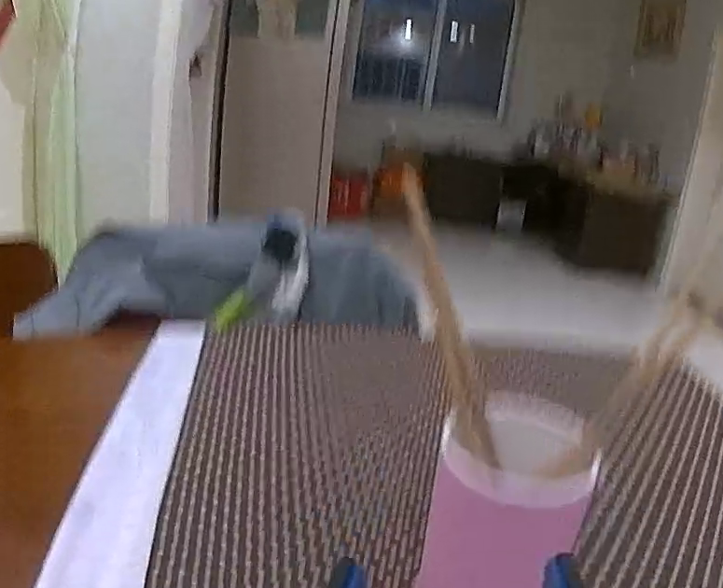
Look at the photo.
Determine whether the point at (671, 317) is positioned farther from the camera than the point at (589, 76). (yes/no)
No.
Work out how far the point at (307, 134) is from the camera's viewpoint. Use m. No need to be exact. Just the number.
3.8
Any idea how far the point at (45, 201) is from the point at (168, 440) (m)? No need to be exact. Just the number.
2.1
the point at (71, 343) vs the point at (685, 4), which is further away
point at (685, 4)
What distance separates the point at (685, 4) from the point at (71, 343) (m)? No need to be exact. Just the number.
4.6
